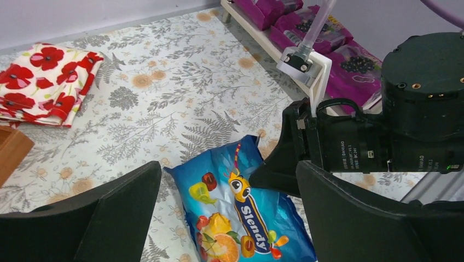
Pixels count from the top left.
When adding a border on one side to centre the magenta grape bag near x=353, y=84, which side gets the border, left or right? right
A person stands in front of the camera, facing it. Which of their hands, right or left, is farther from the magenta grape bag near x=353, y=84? right
